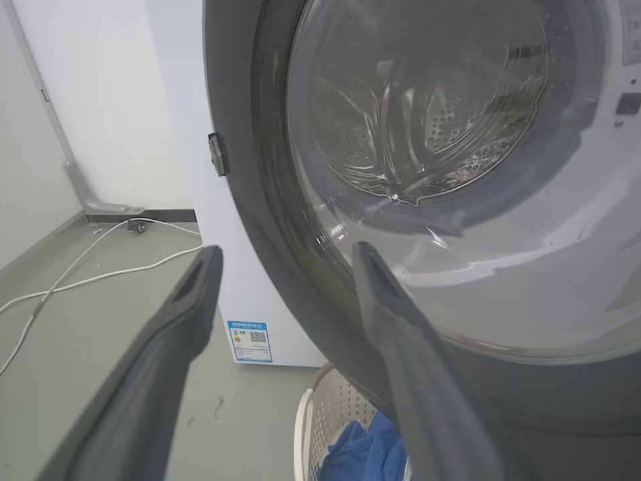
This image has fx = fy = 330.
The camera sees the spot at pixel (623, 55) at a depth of 318 millimeters.
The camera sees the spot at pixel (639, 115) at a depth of 345 millimeters.
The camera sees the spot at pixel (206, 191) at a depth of 409 millimeters.
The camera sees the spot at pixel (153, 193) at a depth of 1080 millimeters.
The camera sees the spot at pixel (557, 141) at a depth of 377 millimeters.
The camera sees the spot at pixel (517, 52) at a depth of 341 millimeters.
